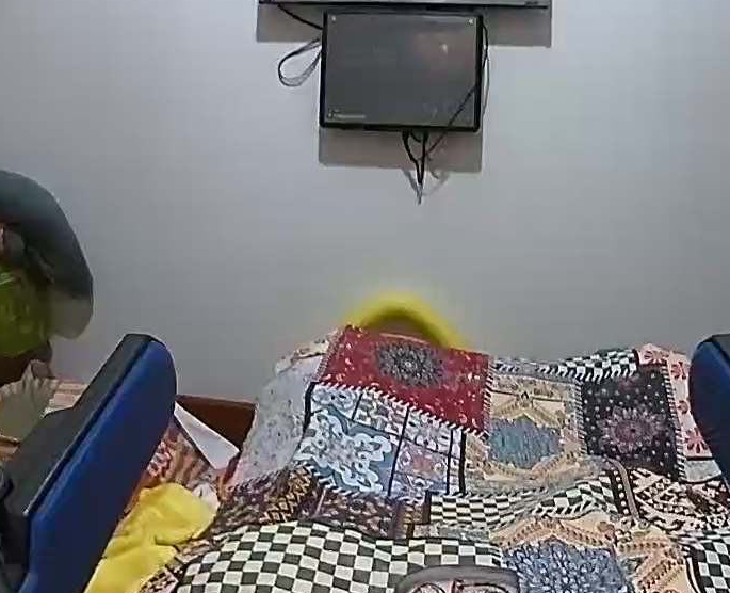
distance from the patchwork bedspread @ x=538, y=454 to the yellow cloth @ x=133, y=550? 54 centimetres.
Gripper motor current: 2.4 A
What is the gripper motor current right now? The gripper motor current is 2.4 A.
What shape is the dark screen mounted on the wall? Rectangular
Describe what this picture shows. A colorful patchwork cover is spread out in front of a pale wall with a dark screen and hanging cables, with blue gripper fingers at both sides and part of a person at the left.
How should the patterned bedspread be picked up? Pinch a loose fold and lift gently
